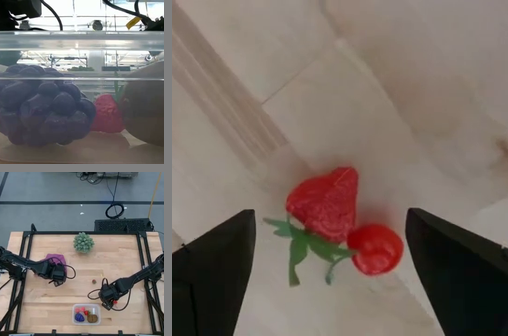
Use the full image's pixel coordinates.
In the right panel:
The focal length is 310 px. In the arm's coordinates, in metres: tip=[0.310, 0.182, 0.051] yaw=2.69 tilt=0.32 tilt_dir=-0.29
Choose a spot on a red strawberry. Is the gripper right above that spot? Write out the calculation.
Red strawberry: pixel (324, 203)
Going straight down, the gripper lands at: (346, 189)
Offset right in the picture ~ -0.008 m
Offset up in the picture ~ -0.004 m
Picture right, in the arm's axes = (cos(yaw), sin(yaw)) = (cos(2.69), sin(2.69)) = (-0.900, 0.436)
Picture up, in the arm's axes = (-sin(yaw), cos(yaw)) = (-0.436, -0.900)
Move = offset right * picture right + offset up * picture up = -0.008 * (-0.900, 0.436) + (-0.004) * (-0.436, -0.900) = (0.009, 0.000) m
New position = tip + move = (0.310, 0.182) + (0.009, 0.000) = (0.319, 0.182) m
Distance to move = sqrt(0.009**2 + 0.000**2) = 0.009 m
Lined up (within 0.02 m)? 0.009 < 0.02, so yes
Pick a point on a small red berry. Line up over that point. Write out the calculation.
Small red berry: pixel (375, 248)
Going straight down, the gripper lands at: (346, 189)
Offset right in the picture ~ 0.015 m
Offset up in the picture ~ -0.029 m
Picture right, in the arm's axes = (cos(yaw), sin(yaw)) = (cos(2.69), sin(2.69)) = (-0.900, 0.436)
Picture up, in the arm's axes = (-sin(yaw), cos(yaw)) = (-0.436, -0.900)
Move = offset right * picture right + offset up * picture up = 0.015 * (-0.900, 0.436) + (-0.029) * (-0.436, -0.900) = (-0.001, 0.033) m
New position = tip + move = (0.310, 0.182) + (-0.001, 0.033) = (0.309, 0.215) m
Distance to move = sqrt((-0.001)**2 + 0.033**2) = 0.033 m
Lined up already (within 0.02 m)? 0.033 >= 0.02, so no
